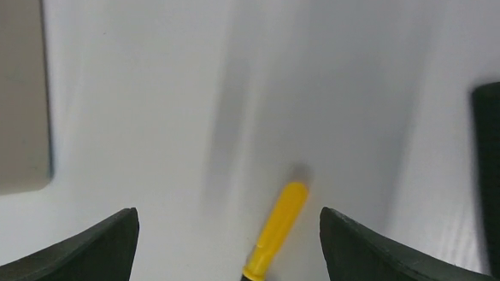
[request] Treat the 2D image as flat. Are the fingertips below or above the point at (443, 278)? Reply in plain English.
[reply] The fingertips appear above the point at (443, 278) in the 2D image.
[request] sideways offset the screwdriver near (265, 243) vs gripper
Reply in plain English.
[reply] The side offset from the fingertips to the screwdriver near (265, 243) works out to 27 millimeters right.
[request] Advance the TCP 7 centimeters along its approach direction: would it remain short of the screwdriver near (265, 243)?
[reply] no
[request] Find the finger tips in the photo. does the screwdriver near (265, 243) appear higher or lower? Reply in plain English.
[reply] The screwdriver near (265, 243) is lower in the photo.
